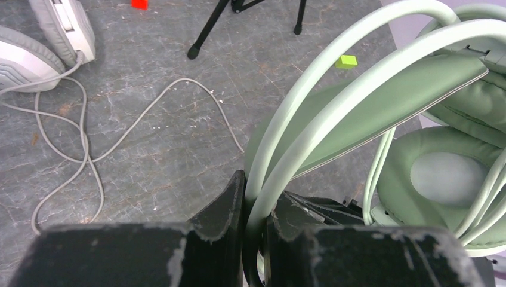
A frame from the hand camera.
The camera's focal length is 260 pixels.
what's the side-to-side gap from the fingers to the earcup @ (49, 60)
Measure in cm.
25.8 cm left.
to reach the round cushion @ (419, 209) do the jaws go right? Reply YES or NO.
YES.
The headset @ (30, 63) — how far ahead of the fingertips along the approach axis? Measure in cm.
About 18.9 cm.
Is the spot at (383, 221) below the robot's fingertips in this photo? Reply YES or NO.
YES.
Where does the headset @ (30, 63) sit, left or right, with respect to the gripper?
Left.
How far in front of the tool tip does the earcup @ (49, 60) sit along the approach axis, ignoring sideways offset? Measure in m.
About 0.208 m.
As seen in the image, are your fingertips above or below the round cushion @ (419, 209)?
Above.
